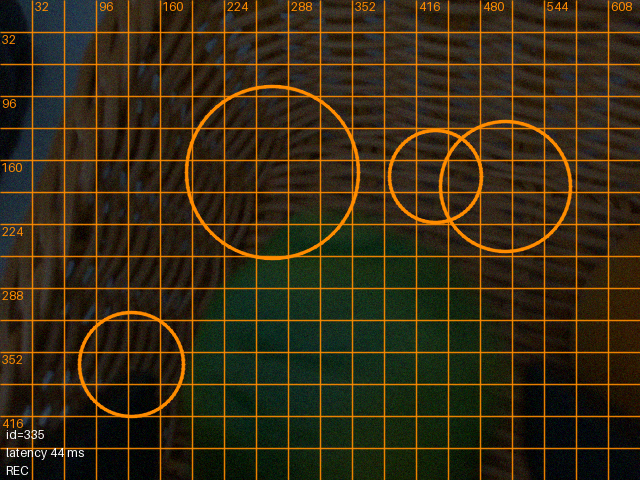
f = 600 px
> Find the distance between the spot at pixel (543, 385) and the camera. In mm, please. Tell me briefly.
I'd say 120mm.
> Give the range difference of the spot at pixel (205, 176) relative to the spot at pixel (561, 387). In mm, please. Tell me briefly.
Roughly 61mm.
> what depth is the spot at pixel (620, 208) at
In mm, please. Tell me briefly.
It's roughly 186mm from the lens.
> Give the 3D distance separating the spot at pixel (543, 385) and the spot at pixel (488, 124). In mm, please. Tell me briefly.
Close to 90mm.
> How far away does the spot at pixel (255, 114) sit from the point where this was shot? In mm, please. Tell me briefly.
Around 186mm.
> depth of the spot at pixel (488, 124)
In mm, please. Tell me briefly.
The depth is 183mm.
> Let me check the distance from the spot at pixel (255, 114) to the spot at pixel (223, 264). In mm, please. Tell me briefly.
Straight line: 47mm.
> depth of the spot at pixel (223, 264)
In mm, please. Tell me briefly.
Its depth is about 187mm.
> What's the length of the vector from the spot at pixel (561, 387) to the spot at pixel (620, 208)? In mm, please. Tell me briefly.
94mm or so.
